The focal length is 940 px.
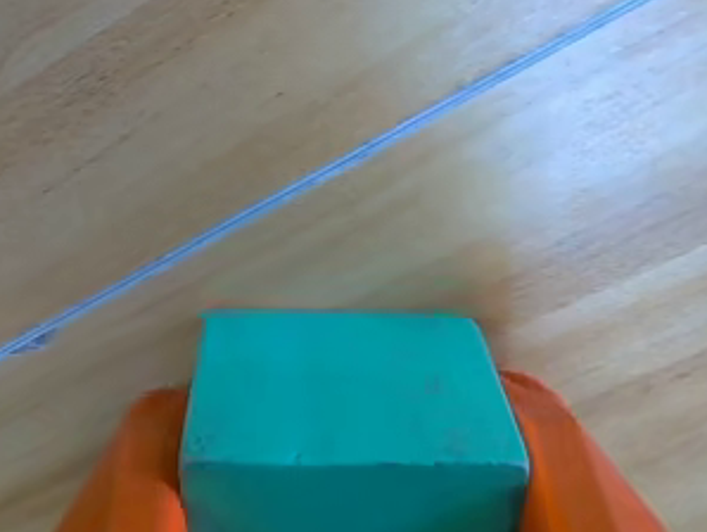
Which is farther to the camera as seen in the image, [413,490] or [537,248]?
[537,248]

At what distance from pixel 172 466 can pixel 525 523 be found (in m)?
0.044

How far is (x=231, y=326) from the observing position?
0.135m

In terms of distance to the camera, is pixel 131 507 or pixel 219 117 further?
pixel 219 117

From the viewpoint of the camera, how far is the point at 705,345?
14.7 cm

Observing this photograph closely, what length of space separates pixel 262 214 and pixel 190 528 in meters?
0.047

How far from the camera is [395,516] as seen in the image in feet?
0.362

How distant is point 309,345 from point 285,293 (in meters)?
0.014

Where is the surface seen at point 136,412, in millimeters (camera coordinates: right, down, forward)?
(-30, 20, 127)

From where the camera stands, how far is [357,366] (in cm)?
12.4

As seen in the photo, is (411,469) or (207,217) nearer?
(411,469)

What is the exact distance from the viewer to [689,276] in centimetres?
14.2

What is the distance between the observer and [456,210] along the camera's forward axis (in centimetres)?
13.7

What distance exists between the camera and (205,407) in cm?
11.5

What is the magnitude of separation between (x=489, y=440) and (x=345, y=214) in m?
0.041

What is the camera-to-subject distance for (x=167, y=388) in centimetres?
14.5

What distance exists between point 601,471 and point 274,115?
63 mm

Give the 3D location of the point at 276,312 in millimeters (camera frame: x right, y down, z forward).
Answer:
(-12, 7, 140)

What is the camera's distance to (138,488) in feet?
0.355

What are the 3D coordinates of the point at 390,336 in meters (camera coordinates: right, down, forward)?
(0.005, 0.010, 0.133)
